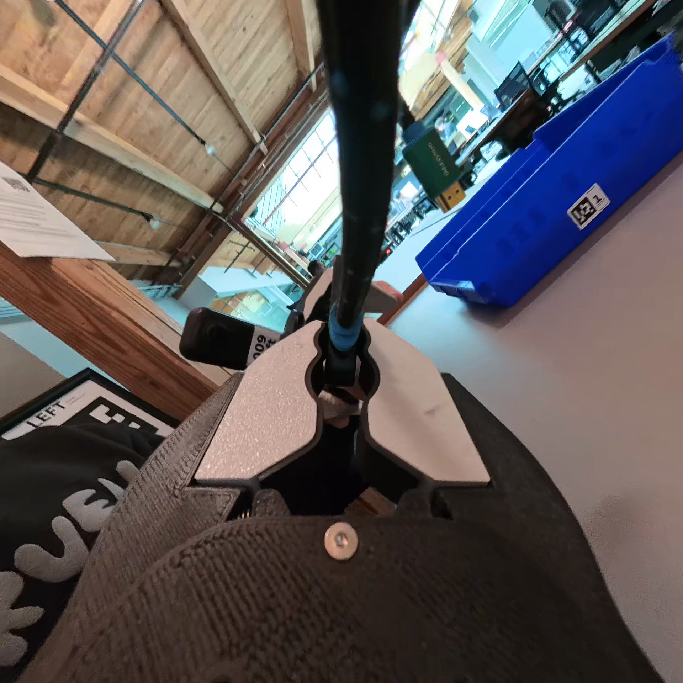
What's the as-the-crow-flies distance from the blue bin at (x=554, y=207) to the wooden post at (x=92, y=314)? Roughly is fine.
98 centimeters
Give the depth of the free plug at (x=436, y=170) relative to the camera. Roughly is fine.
44 centimeters
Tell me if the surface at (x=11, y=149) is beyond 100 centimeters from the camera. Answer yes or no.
Yes
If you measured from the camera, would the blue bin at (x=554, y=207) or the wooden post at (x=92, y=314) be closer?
The blue bin
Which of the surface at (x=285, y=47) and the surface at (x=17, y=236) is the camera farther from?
The surface at (x=285, y=47)
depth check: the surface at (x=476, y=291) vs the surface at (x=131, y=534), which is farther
The surface at (x=476, y=291)
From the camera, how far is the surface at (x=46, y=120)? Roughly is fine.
205 centimeters
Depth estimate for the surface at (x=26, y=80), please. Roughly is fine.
195 centimeters
